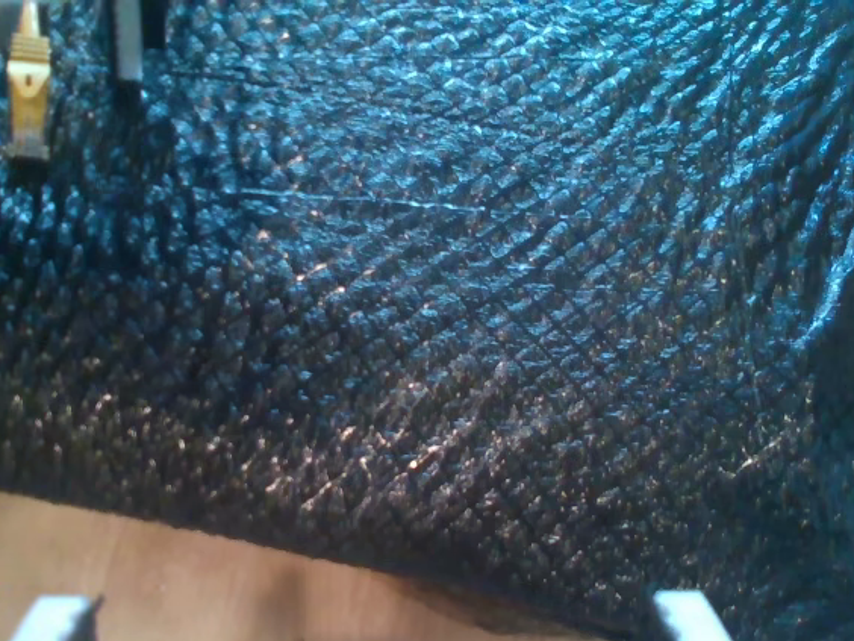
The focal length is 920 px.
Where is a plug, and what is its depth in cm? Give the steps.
Position in the image: (28, 84)
Edges: (8, 80), (49, 80)
Span in pixels = 49 − 8 = 41 px
Physical span ≈ 1.2 cm
Depth = focal length × physical span ÷ span in pixels = 920 × 1.2 ÷ 41 = 26.9 cm
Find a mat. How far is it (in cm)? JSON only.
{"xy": [506, 303], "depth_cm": 26.7}
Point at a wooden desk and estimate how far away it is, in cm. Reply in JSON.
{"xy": [205, 608], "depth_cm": 32.4}
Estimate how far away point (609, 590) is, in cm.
24.4
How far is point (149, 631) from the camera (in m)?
0.320
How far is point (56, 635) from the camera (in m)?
0.116
